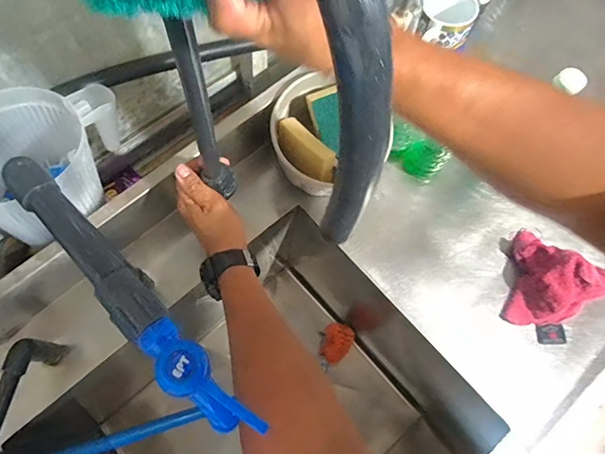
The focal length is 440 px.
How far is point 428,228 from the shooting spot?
0.691 m

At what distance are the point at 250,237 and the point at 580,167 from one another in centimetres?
46.9

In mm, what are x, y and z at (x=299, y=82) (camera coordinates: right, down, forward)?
(-6, -208, 631)

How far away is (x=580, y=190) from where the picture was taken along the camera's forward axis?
13.05 inches

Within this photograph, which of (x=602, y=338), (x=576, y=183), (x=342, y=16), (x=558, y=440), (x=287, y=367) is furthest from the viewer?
(x=558, y=440)

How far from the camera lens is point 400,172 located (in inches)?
27.95

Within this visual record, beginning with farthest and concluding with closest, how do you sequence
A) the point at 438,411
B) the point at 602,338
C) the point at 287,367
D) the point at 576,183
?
1. the point at 438,411
2. the point at 602,338
3. the point at 287,367
4. the point at 576,183

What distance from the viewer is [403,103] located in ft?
1.076

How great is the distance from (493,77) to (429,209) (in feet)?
1.243

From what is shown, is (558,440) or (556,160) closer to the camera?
(556,160)

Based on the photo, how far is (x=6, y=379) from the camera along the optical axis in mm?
480

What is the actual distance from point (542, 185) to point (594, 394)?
1.549 meters

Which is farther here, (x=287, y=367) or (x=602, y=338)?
(x=602, y=338)

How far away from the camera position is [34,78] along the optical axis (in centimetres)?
47.9

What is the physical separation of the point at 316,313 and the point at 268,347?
549 millimetres

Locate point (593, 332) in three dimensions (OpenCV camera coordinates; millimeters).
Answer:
(409, 150, 652)

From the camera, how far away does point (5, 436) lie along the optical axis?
60.8cm

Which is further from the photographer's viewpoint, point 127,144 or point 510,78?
point 127,144

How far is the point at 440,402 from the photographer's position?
0.897m

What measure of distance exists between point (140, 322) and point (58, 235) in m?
0.083

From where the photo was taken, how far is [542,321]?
64.9cm

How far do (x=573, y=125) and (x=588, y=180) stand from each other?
0.135 feet

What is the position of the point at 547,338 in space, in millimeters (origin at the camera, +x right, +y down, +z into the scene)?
(340, 156, 640)
